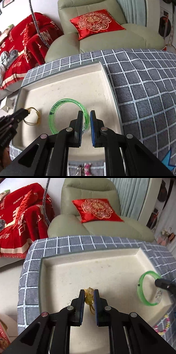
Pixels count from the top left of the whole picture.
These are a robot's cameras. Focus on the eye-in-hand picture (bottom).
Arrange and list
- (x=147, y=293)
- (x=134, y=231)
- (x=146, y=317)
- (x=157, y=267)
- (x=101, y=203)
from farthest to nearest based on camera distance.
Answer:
1. (x=101, y=203)
2. (x=134, y=231)
3. (x=157, y=267)
4. (x=147, y=293)
5. (x=146, y=317)

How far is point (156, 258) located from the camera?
0.271 metres

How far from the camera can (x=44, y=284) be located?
154 millimetres

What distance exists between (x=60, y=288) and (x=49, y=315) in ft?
0.341

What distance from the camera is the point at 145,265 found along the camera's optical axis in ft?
0.729

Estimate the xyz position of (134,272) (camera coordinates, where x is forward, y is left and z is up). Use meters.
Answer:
(0.207, -0.129, -0.018)

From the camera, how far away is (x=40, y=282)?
0.137 m

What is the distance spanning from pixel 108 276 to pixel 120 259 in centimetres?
7.6

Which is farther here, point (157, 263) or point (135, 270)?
point (157, 263)

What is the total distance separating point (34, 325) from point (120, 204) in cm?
139.9

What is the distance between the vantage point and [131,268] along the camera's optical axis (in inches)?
8.48

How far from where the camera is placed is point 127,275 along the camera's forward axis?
7.83 inches

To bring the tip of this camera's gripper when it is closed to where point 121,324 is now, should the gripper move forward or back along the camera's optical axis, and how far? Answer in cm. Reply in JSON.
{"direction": "back", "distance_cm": 7.8}

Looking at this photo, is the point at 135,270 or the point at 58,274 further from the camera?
the point at 135,270

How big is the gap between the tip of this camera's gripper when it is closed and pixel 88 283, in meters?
0.047

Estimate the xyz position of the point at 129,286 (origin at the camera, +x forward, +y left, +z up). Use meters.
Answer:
(0.178, -0.099, -0.049)

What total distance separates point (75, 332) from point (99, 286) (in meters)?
0.105

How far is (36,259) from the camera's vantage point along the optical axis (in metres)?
0.202

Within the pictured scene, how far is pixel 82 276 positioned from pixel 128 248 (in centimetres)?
15.9

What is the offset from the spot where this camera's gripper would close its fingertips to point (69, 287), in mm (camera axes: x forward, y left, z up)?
(37, 42, -2)

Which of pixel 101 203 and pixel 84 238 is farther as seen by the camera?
pixel 101 203

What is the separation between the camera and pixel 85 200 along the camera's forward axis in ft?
2.163

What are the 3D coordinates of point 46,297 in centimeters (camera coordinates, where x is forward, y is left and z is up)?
(14.1, 8.2, -6.1)

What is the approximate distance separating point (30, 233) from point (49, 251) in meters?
0.490

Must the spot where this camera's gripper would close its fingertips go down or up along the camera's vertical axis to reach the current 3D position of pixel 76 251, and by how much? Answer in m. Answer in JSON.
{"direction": "up", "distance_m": 0.075}

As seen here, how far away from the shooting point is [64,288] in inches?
6.41

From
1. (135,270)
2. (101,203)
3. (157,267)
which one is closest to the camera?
(135,270)
